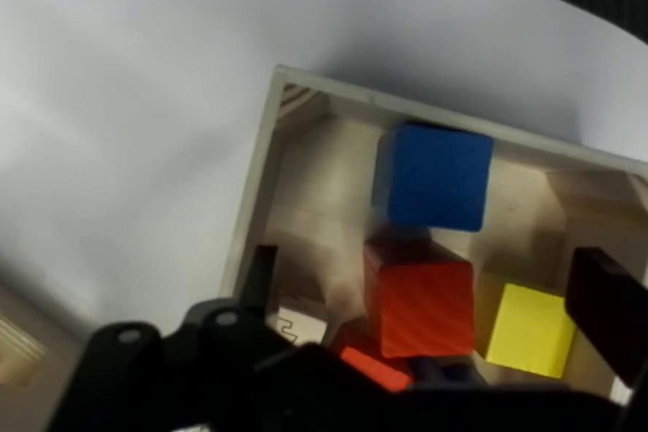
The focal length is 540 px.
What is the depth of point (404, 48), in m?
0.225
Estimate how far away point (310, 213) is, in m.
0.230
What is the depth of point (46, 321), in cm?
22.8
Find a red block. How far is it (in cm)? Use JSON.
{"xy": [418, 276], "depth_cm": 16.9}
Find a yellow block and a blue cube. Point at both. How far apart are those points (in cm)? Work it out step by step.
Yellow block: at (532, 333), depth: about 20.2 cm
Blue cube: at (431, 169), depth: about 17.1 cm
Gap in the image plane: about 7.4 cm
Depth gap = 20.2 - 17.1 = 3.1 cm
Total distance = sqrt(gap in the image plane^2 + depth gap^2) = sqrt(7.4^2 + 3.1^2) = 8.0 cm
